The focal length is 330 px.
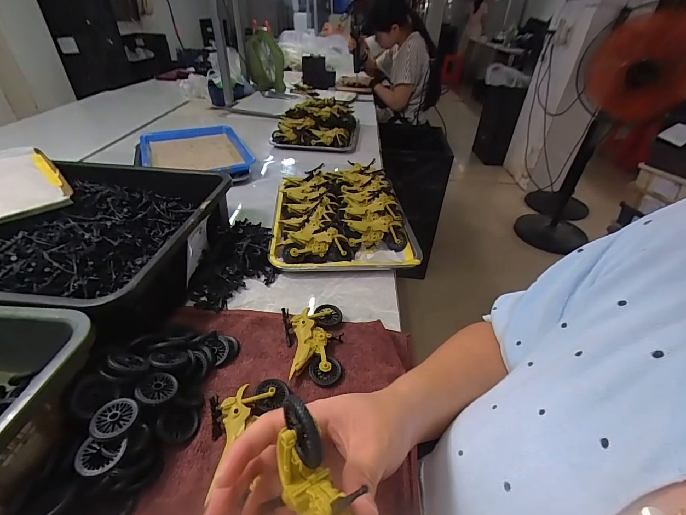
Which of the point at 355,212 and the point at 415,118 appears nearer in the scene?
the point at 355,212

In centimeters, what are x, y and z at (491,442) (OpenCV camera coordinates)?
(10.2, 12.8, 23.0)

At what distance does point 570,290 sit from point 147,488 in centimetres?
39.5

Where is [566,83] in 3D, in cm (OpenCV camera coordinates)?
(152.6, -118.7, 227.1)

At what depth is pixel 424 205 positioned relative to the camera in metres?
1.55

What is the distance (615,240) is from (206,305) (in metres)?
0.47

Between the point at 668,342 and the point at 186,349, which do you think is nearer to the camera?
the point at 668,342

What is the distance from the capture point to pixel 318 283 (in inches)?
21.06

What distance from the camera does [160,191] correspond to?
653mm

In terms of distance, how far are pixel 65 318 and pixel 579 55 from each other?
285.8 cm

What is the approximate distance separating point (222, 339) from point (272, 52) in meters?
1.68

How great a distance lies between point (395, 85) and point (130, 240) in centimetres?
152.2

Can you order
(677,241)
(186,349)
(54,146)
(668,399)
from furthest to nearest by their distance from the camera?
(54,146) > (186,349) > (677,241) > (668,399)

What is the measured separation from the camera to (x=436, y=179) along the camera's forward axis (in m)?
1.47

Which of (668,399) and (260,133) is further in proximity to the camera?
(260,133)

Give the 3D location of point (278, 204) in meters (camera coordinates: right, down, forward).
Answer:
(-0.128, -0.106, 0.667)

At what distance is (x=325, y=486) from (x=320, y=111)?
41.18 inches

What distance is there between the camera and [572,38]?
2140mm

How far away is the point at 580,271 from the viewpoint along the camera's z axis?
0.878 ft

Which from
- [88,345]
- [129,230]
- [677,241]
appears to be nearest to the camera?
[677,241]

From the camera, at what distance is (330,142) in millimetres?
1020

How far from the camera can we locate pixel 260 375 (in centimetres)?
38.7

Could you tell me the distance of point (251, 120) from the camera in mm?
1326
